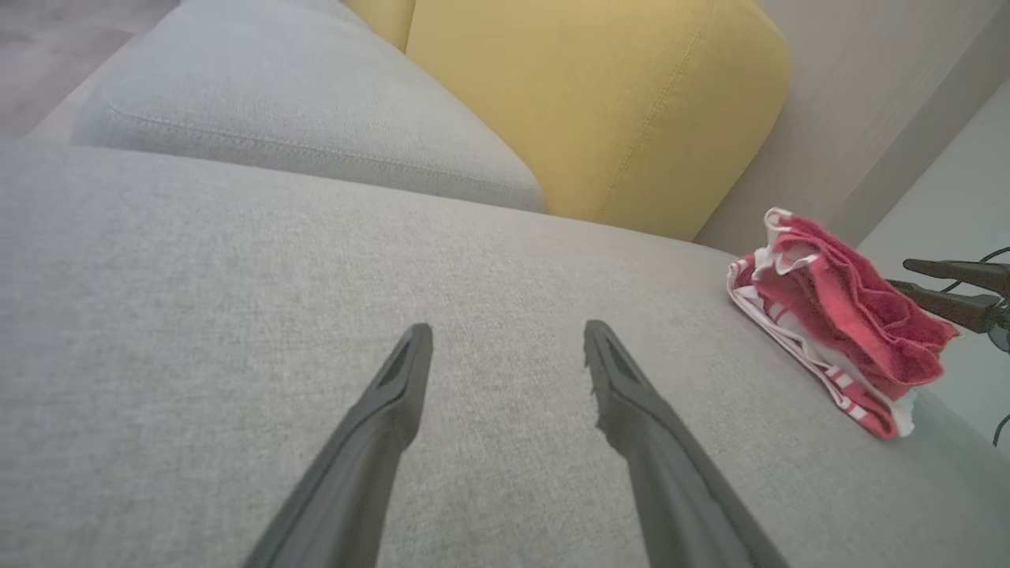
Q: What's the depth of the grey cushion at column 300, row 118 in this frame?
A: 41.2 centimeters
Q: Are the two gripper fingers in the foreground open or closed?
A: Open, with a gap between them
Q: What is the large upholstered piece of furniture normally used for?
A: It is normally used for sitting or lounging on.
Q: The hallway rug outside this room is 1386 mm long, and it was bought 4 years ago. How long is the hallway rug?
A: The hallway rug is 1386 mm long.
Q: What's the object at column 836, row 315's width?
A: 8.3 centimeters
Q: Checking: how far is the yellow back cushion at column 592, row 103 from my camera right now?
A: 58.9 centimeters
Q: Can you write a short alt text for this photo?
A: A robot gripper reaches over a grey sofa with grey and yellow cushions and a red and white cloth at the right.
